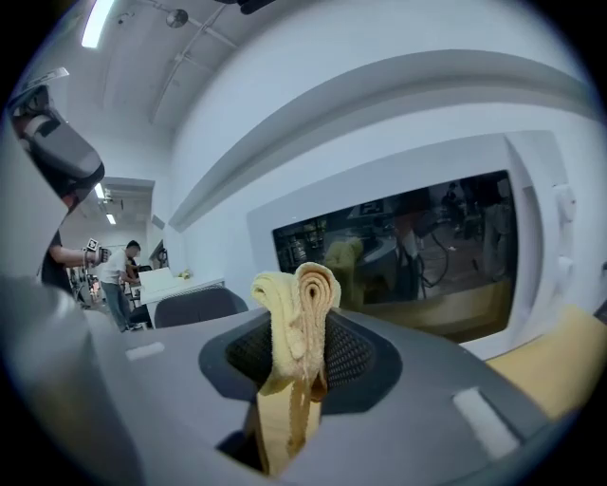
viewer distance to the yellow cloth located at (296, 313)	0.079 m
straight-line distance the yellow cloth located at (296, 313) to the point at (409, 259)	0.109 m
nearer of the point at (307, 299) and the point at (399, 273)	the point at (307, 299)
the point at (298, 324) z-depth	0.079 m
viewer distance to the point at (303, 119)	0.572 m
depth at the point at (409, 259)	0.113 m
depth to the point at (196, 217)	1.295 m
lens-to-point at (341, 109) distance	0.512 m
